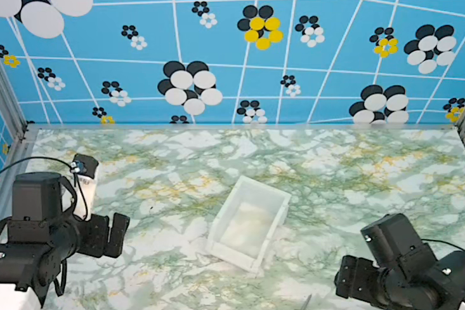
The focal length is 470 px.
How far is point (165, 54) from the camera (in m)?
1.116
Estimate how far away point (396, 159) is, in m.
1.161
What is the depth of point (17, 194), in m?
0.570
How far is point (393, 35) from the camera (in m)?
1.066
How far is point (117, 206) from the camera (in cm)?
107.3
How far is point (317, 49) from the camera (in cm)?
108.5
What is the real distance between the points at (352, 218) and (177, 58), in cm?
55.0
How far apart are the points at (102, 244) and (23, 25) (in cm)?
61.0
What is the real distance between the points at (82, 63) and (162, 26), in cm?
21.7
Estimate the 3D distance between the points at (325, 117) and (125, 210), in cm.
57.6
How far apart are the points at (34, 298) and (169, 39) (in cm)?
71.0
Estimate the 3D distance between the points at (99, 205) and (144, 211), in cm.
10.7
